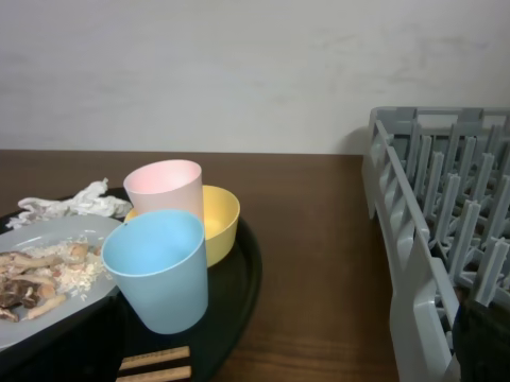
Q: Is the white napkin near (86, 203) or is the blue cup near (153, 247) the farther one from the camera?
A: white napkin
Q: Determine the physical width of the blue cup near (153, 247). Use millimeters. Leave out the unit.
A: 68
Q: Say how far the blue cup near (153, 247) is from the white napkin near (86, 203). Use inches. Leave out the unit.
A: 7.6
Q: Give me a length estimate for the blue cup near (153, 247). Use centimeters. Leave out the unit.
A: 10.1
